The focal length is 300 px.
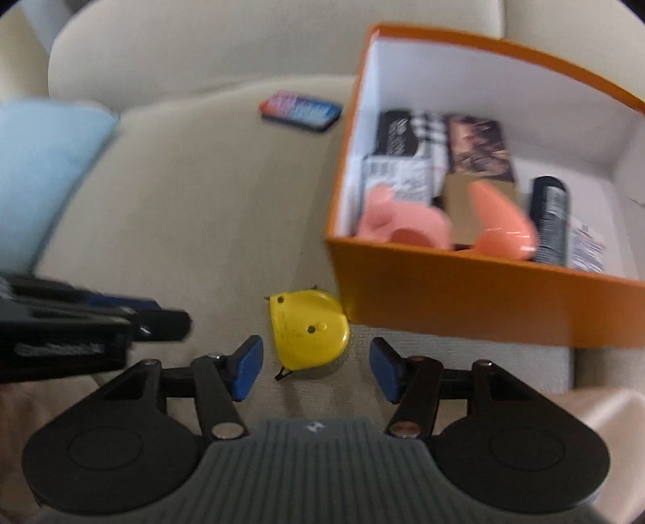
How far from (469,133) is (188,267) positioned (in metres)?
0.273

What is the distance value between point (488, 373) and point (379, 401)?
10.0cm

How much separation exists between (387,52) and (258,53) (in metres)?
0.266

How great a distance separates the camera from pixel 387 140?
0.243 metres

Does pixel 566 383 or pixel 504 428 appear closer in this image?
pixel 504 428

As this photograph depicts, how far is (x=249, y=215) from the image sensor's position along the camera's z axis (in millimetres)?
247

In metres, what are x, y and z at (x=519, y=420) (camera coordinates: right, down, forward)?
(0.047, 0.035, 0.053)

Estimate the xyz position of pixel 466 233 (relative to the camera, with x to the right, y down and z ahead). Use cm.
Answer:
(9.2, -2.4, 17.2)

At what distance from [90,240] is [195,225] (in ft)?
0.489

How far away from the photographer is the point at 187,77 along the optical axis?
40.5 centimetres

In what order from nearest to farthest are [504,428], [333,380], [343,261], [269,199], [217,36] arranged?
[504,428], [343,261], [333,380], [269,199], [217,36]

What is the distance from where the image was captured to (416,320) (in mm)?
161

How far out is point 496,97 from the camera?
0.211 metres

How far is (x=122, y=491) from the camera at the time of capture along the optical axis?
0.034 metres

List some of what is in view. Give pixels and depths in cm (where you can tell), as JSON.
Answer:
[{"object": "yellow tape measure", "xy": [308, 330], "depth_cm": 17.1}, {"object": "orange box", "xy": [464, 298], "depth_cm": 12.7}, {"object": "black can", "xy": [550, 217], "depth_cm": 17.9}, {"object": "brown carton", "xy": [459, 209], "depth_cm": 18.1}, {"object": "light blue cushion", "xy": [40, 169]}]

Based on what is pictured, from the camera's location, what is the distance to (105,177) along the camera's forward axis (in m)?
0.318

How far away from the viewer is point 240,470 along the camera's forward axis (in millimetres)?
45

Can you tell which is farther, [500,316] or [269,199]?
[269,199]
